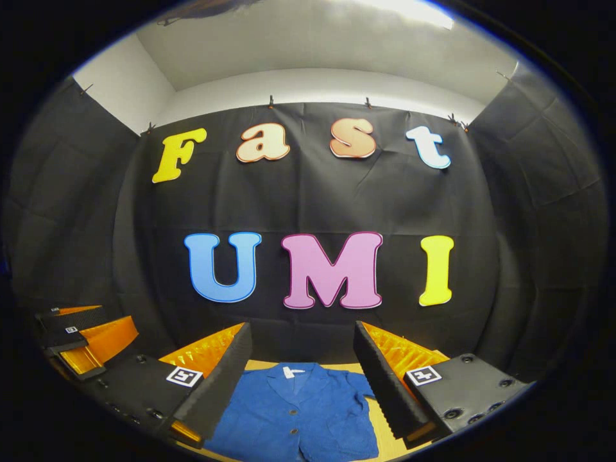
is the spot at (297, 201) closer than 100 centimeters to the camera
yes
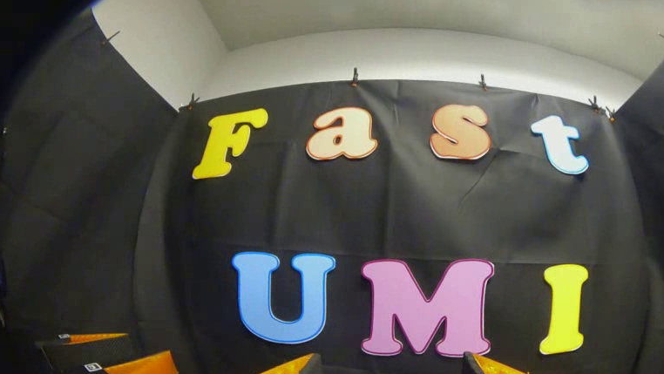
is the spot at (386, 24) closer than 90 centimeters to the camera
no
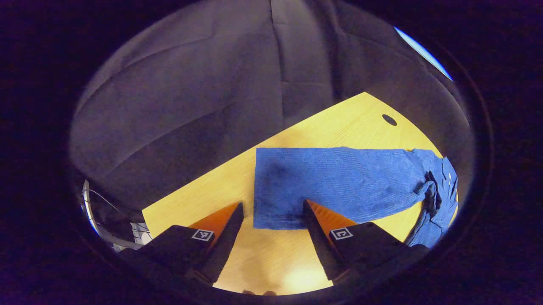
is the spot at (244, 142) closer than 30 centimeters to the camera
no
